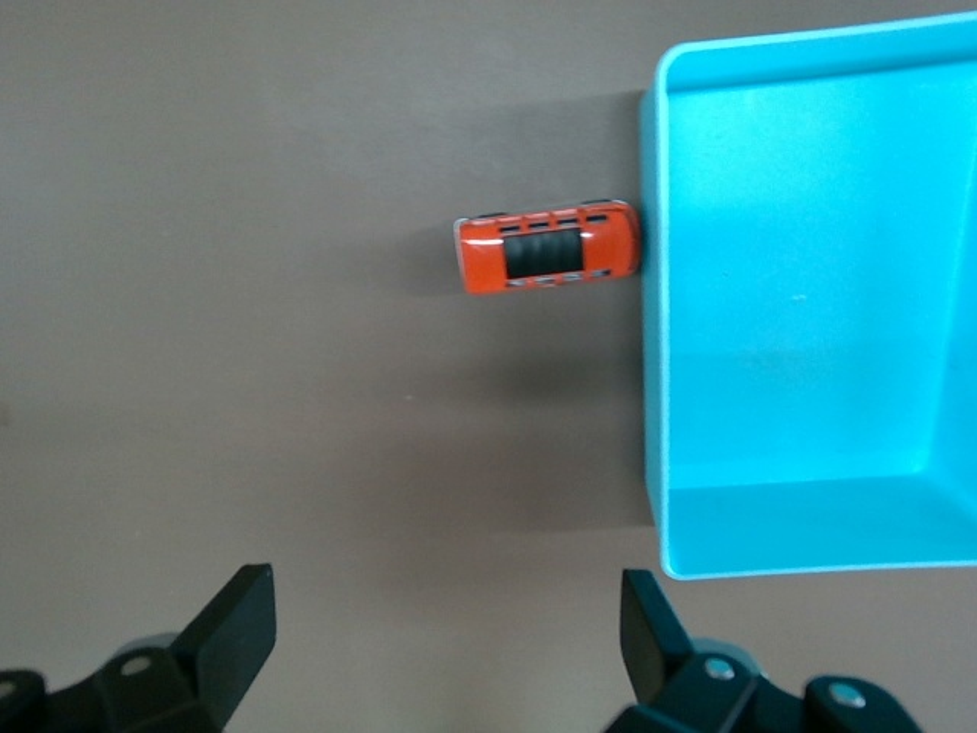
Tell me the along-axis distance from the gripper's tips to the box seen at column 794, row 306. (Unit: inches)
10.8 inches
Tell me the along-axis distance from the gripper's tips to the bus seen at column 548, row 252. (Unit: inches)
8.4 inches
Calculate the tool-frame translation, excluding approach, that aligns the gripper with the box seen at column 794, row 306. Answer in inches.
right 9.2 inches; up 2.9 inches
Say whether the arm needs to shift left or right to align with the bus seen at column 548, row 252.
right
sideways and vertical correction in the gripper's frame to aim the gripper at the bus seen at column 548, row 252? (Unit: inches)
right 1.9 inches; up 4.2 inches
